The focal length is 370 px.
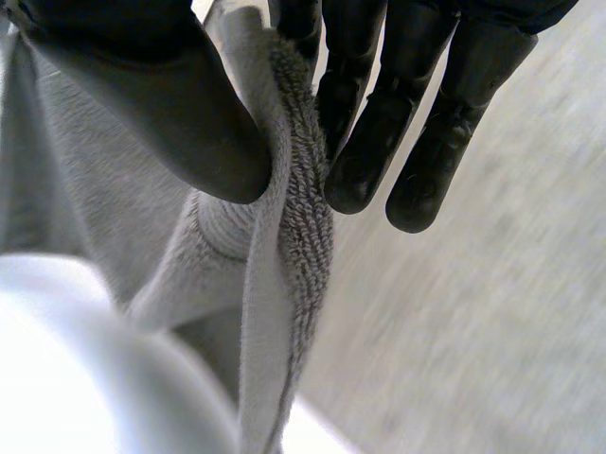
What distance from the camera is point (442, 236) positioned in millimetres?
537

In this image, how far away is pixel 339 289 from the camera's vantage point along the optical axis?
1.974 feet

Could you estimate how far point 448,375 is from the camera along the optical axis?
503 millimetres

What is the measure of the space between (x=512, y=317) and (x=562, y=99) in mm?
296

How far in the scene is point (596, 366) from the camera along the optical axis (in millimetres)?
429

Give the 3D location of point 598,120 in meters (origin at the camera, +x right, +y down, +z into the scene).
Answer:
(0.379, -0.131, 0.467)

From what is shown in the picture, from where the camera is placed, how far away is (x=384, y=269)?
571mm

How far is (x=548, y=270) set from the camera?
467 mm

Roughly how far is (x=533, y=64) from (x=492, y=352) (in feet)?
1.307

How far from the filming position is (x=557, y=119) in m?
0.490

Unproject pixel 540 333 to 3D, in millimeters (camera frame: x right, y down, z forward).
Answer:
(299, 137, 460)

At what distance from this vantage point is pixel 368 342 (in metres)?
0.564

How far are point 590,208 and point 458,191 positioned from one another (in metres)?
0.155

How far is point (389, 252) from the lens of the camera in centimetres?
57.2

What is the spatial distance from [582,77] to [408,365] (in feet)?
1.483

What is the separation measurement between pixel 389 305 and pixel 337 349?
11.0 cm

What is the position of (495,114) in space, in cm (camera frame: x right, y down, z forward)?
(28.0, -15.6, 52.9)

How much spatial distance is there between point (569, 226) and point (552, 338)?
0.461 feet
